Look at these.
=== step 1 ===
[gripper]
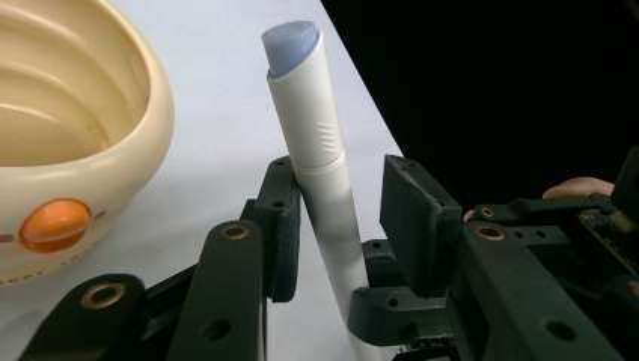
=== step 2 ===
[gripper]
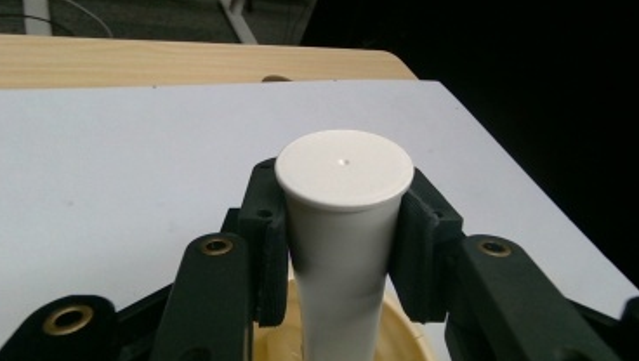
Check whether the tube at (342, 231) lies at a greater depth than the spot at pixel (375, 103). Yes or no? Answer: No
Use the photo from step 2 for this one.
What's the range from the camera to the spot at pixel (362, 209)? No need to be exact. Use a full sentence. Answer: The spot at pixel (362, 209) has a depth from the camera of 8 cm.
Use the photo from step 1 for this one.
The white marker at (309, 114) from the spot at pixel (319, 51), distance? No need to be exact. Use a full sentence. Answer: The vector from the white marker at (309, 114) to the spot at pixel (319, 51) has a length of 2 cm.
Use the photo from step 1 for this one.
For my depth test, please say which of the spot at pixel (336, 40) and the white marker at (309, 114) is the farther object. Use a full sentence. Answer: Seen from the camera, of the spot at pixel (336, 40) and the white marker at (309, 114) the further one is the spot at pixel (336, 40).
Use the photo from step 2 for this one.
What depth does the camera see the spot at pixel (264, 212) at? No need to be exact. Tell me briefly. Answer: The depth of the spot at pixel (264, 212) is 9 cm.
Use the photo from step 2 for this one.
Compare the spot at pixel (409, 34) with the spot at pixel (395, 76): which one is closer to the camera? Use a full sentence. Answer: Comparing the spot at pixel (409, 34) and the spot at pixel (395, 76), the smaller distance from the camera belongs to the spot at pixel (395, 76).
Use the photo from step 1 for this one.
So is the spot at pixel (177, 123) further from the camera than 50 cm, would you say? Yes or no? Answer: No
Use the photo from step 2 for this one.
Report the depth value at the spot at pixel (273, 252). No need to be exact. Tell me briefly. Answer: The spot at pixel (273, 252) sits 8 cm from the camera.
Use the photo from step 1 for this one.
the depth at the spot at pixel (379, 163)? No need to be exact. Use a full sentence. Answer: The distance from the camera to the spot at pixel (379, 163) is 41 cm.
